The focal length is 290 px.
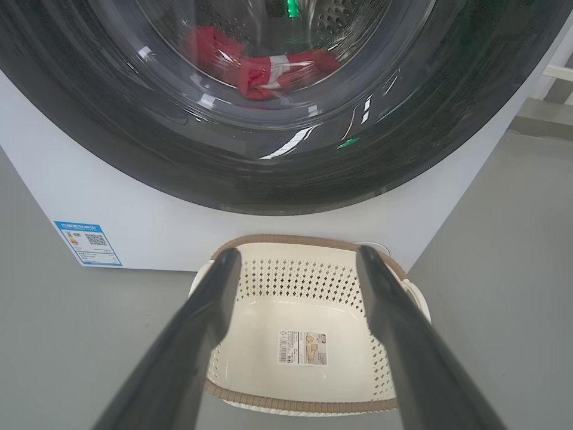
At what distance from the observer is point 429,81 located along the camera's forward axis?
249 millimetres

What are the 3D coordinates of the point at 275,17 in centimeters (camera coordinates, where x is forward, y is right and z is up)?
(32.0, -1.3, 22.5)

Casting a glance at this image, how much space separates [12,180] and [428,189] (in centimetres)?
87.1

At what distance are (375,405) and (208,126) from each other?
360 mm

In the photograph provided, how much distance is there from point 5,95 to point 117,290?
1.096ft

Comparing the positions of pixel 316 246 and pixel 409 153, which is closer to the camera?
pixel 409 153

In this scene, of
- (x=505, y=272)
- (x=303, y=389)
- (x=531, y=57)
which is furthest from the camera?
(x=505, y=272)

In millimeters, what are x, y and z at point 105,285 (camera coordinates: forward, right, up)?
(510, -315, -123)

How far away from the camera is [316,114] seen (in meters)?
0.32

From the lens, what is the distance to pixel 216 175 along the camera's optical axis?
31.3 cm

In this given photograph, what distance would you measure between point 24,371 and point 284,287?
1.294 feet

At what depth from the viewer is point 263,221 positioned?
42.5 centimetres

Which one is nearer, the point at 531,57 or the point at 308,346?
the point at 531,57

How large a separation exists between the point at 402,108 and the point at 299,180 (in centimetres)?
12.3

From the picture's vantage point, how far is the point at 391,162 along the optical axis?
0.29 meters

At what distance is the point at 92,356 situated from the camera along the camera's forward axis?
0.43 m

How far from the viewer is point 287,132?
0.32 meters

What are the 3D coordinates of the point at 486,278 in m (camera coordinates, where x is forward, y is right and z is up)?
(0.591, 0.422, -0.134)

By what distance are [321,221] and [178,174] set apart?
0.21m

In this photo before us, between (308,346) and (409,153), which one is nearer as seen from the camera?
(409,153)

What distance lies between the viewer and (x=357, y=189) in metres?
0.32

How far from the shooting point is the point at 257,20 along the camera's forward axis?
324mm

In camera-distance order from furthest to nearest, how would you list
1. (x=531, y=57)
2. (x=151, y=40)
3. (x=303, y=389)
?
1. (x=303, y=389)
2. (x=151, y=40)
3. (x=531, y=57)
